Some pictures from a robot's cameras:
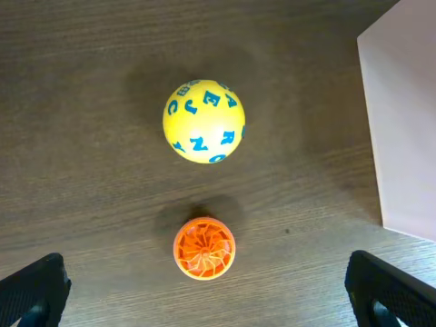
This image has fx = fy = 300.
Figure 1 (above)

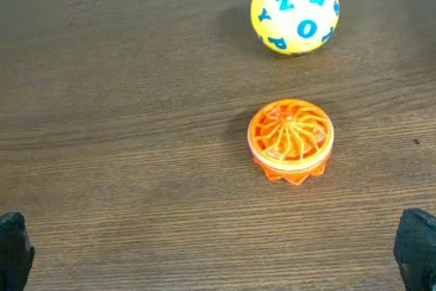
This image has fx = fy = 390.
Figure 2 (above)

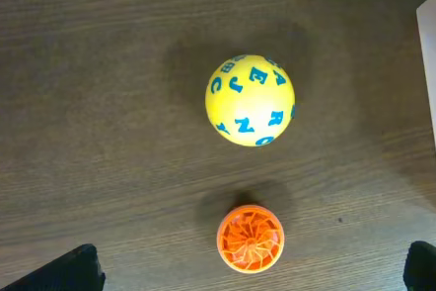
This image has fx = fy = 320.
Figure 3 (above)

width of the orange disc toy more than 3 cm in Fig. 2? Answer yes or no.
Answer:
Yes.
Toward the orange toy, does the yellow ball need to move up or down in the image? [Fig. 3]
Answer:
Down.
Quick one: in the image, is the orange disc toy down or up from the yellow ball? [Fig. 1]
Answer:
Down.
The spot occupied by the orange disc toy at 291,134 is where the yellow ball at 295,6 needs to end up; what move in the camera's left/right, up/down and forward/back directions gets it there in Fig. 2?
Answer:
Left by 1.0 cm / down by 8.4 cm / back by 3.6 cm.
